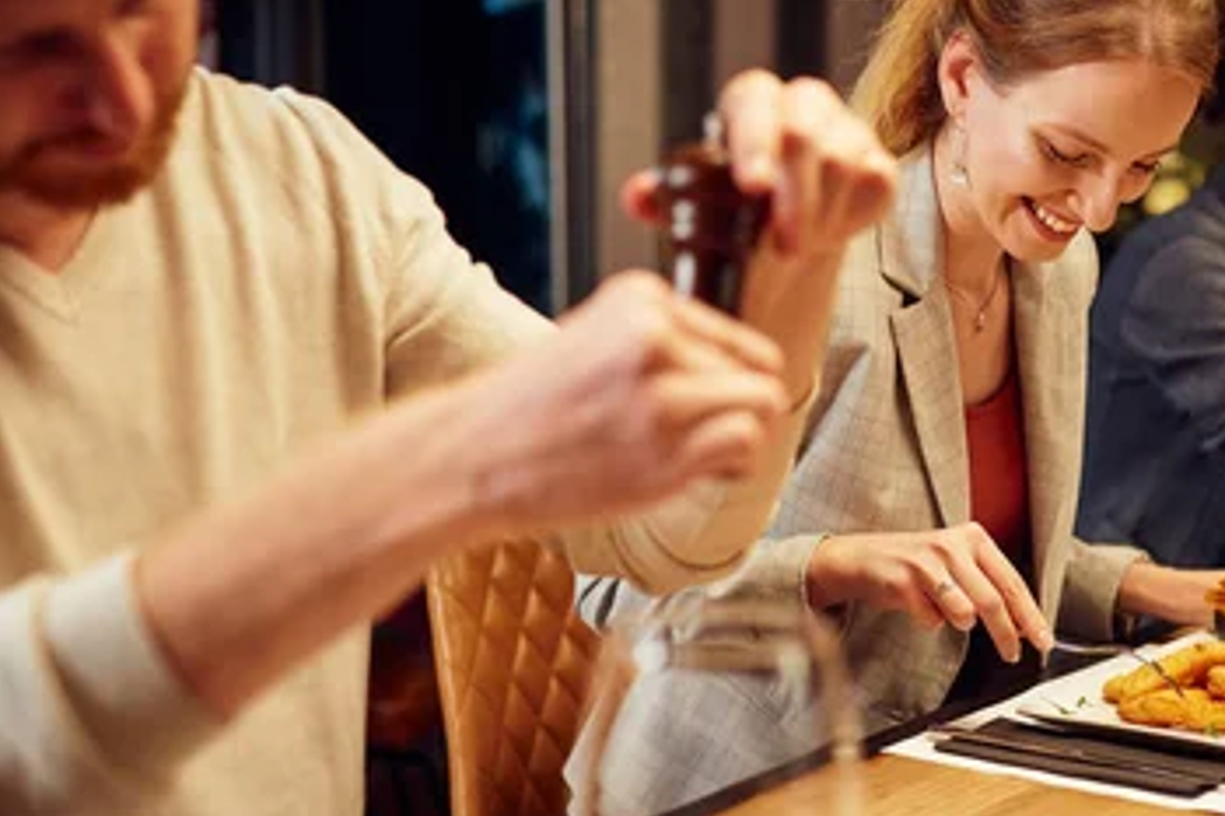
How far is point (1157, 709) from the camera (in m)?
1.56
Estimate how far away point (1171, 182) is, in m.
4.48
